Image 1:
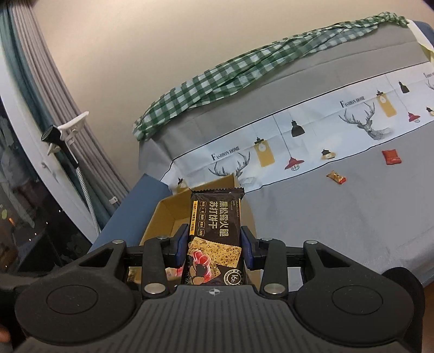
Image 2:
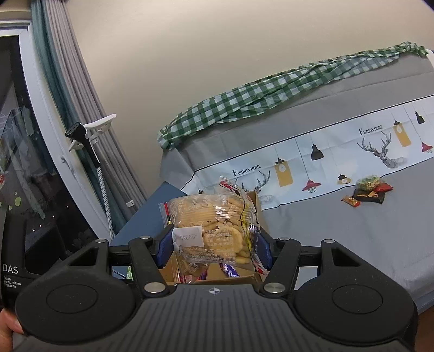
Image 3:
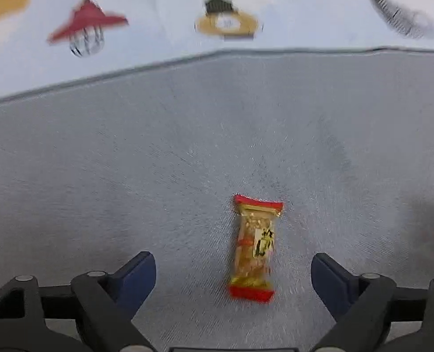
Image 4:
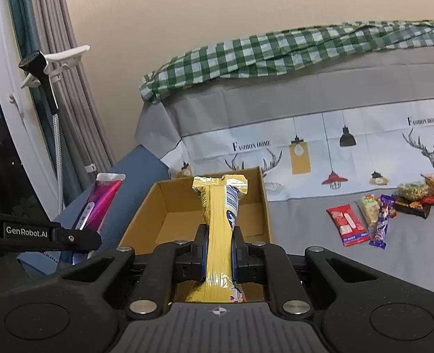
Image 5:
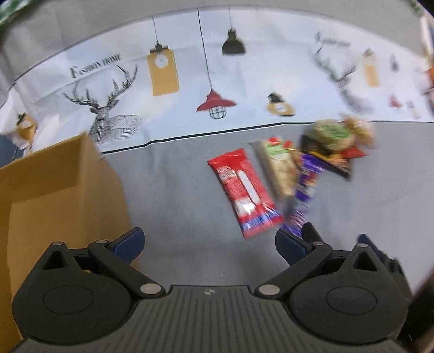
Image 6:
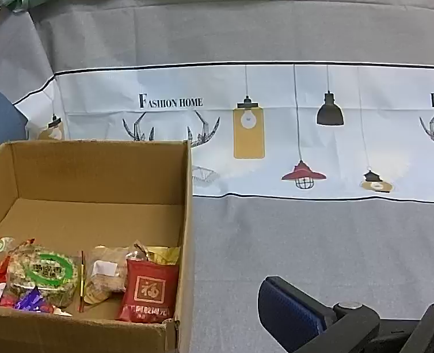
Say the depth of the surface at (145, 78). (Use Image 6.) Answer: Around 33.0 inches.
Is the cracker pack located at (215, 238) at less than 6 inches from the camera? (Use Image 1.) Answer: yes
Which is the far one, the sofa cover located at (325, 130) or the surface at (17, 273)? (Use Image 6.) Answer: My answer is the sofa cover located at (325, 130).
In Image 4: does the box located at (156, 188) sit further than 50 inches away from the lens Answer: no
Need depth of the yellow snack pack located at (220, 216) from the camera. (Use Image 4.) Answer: 5.0 inches.
